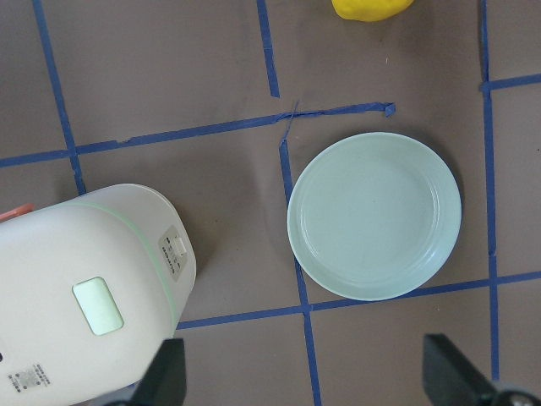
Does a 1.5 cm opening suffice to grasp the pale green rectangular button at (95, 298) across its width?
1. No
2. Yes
1. No
